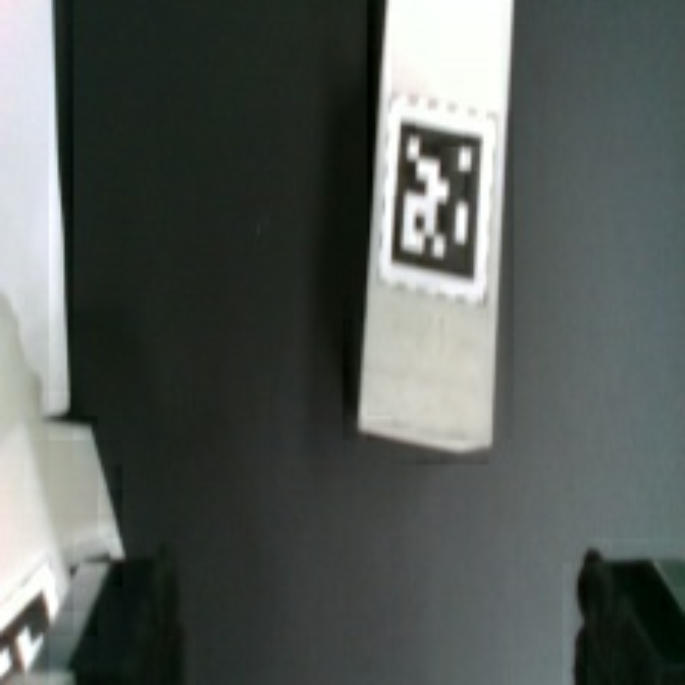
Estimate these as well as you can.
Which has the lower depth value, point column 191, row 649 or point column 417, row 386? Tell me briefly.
Going with point column 417, row 386.
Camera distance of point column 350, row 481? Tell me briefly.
Somewhere near 13.7 cm.
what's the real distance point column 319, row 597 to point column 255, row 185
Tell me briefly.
Around 7.0 cm.
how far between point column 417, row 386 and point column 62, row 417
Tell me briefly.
approx 10.2 cm
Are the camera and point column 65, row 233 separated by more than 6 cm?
yes
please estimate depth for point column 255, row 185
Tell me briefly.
14.5 cm from the camera.
